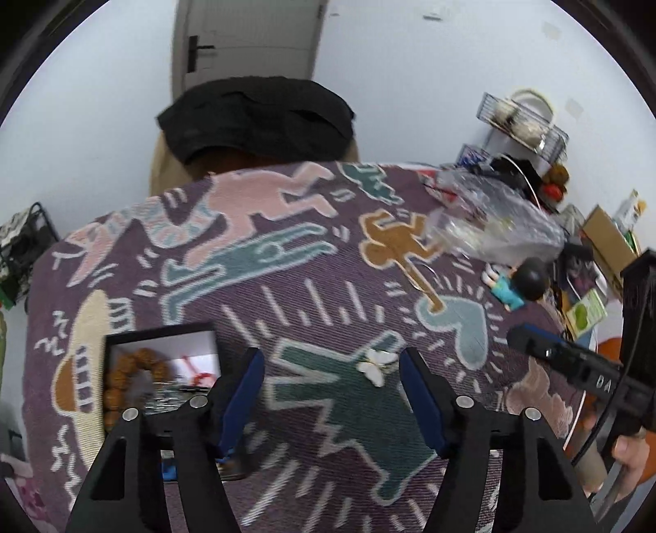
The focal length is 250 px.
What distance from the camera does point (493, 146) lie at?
627 mm

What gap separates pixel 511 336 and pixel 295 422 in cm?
18.5

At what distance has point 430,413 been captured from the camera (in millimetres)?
75

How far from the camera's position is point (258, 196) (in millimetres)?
358

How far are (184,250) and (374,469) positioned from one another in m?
0.320

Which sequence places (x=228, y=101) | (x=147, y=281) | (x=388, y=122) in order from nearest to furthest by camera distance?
(x=147, y=281) < (x=228, y=101) < (x=388, y=122)

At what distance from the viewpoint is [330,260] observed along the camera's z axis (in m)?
0.310

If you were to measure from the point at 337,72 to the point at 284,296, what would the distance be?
4.784ft

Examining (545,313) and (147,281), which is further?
(545,313)

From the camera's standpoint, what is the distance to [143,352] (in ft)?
0.524

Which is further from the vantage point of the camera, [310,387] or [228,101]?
[228,101]

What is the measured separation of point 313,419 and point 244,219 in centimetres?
27.2

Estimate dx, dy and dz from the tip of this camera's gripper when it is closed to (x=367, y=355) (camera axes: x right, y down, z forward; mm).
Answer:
(37, 34, 107)

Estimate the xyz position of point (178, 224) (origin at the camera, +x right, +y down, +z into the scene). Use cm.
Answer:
(-21.7, -8.8, 30.7)

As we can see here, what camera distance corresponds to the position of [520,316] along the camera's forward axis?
309 millimetres

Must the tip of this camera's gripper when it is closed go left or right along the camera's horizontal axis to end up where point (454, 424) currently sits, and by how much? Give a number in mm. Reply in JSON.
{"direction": "right", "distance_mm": 41}

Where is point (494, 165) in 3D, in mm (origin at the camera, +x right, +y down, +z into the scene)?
(449, -328, 523)

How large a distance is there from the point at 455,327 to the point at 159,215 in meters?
0.431

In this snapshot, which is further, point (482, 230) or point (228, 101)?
point (228, 101)

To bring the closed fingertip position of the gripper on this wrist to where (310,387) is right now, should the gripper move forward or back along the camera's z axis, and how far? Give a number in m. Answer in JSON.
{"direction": "forward", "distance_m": 0.080}

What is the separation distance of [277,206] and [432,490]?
403 mm

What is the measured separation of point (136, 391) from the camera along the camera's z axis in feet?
0.463

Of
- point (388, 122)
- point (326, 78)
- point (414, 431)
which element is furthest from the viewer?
point (326, 78)

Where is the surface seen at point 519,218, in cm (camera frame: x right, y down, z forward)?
(33.8, -11.9, 34.5)

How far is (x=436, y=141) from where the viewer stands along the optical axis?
81.8cm

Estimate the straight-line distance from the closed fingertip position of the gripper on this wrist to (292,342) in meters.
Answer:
0.112

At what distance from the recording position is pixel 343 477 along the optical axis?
162mm
